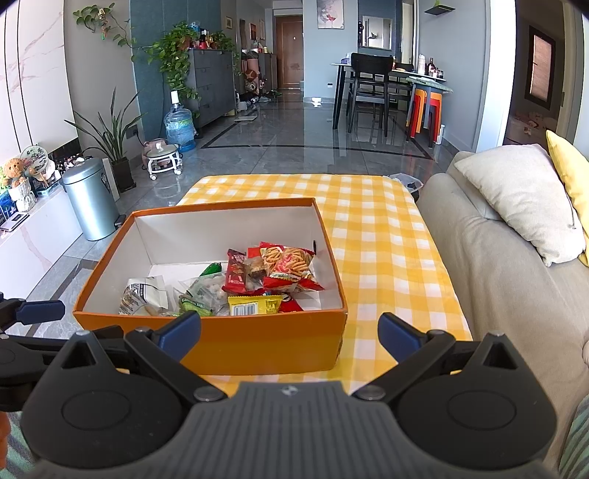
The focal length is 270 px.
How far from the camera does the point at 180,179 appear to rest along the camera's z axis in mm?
1767

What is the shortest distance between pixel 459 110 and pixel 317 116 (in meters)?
1.806

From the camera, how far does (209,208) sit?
0.397m

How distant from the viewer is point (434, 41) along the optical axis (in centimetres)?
224.0

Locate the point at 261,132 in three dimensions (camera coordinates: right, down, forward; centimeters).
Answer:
(-30.7, -120.9, 267.8)

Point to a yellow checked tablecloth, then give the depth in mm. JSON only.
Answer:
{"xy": [372, 236], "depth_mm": 513}

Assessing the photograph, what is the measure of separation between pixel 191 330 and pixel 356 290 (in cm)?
33.1

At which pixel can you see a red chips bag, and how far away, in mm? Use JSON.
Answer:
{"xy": [289, 264], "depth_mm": 357}

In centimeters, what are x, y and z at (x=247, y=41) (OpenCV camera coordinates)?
(-82.6, -396.0, 414.3)

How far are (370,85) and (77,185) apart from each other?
10.718ft

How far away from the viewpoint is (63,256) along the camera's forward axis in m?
1.113

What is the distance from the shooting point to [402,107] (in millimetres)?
3791

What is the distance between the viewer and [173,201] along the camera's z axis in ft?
4.987

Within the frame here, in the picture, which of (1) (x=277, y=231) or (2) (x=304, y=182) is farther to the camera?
(2) (x=304, y=182)

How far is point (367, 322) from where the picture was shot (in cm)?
36.0

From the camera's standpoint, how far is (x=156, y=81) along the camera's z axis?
6.598ft

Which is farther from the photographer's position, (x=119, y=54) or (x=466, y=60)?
(x=466, y=60)

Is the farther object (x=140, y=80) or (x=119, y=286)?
(x=140, y=80)

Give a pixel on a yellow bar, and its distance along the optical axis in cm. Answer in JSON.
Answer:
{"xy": [254, 305], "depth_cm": 32.9}

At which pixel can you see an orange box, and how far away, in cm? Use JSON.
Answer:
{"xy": [258, 343], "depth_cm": 25.6}

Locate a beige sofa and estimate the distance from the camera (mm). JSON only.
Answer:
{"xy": [497, 265], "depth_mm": 476}

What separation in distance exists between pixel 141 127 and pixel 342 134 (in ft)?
6.312

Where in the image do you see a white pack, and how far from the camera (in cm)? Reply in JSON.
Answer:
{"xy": [142, 295], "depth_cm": 30.3}
